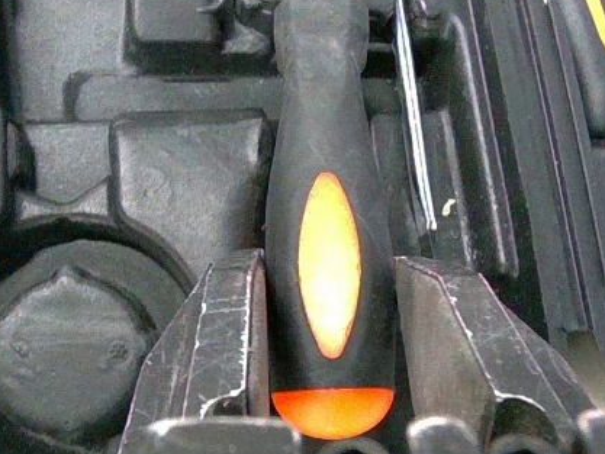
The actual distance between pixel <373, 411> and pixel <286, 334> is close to two centimetres.
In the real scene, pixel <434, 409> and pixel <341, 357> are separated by two centimetres, point to point.
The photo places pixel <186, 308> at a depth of seven centimetres.
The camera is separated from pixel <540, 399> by six centimetres.
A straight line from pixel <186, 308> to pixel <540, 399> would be four centimetres long.
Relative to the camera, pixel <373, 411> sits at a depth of nine centimetres.
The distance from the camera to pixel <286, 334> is nine centimetres.
